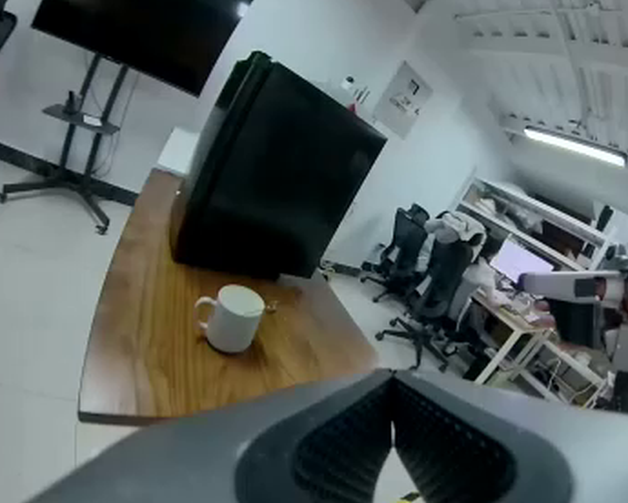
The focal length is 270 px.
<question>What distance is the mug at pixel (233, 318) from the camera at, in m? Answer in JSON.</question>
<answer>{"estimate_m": 0.451}</answer>
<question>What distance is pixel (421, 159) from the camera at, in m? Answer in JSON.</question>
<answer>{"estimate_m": 2.685}</answer>
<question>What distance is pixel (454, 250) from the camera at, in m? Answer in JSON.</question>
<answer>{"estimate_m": 1.753}</answer>
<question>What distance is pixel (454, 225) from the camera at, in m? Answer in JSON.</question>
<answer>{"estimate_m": 1.699}</answer>
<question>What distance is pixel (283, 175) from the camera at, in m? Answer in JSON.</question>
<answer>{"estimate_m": 0.632}</answer>
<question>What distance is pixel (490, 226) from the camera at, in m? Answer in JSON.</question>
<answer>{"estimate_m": 3.060}</answer>
